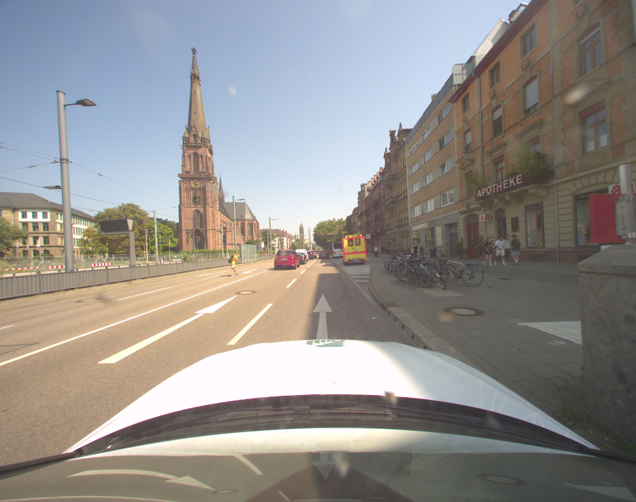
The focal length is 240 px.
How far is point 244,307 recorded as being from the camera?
6.54 m

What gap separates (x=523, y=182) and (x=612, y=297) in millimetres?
16665

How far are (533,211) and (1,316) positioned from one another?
975 inches

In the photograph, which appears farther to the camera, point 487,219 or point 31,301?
point 487,219

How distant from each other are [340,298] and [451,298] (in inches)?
122

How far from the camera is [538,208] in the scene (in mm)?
14401

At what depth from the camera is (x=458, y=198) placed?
22.8 meters

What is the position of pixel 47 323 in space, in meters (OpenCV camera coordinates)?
(-6.64, 1.77, 5.76)

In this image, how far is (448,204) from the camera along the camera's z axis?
82.5 ft

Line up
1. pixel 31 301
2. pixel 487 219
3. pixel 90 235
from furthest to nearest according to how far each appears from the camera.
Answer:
1. pixel 90 235
2. pixel 487 219
3. pixel 31 301

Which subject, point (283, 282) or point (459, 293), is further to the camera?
point (283, 282)

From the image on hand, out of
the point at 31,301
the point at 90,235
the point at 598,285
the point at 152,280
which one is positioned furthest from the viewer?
the point at 90,235

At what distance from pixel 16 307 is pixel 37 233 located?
361 ft

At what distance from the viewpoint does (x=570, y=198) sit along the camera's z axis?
41.0ft

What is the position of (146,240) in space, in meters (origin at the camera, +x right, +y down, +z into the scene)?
(-55.76, -2.87, 75.29)

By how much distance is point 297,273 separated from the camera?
1595 centimetres

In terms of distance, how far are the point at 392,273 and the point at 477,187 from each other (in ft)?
37.6

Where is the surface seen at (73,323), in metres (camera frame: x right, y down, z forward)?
(-5.82, 1.71, 5.56)

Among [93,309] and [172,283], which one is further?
[172,283]

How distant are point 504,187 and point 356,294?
47.2ft

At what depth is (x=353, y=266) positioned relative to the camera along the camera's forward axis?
814 inches

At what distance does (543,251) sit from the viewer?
47.0ft

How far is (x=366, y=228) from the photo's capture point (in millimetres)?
64983
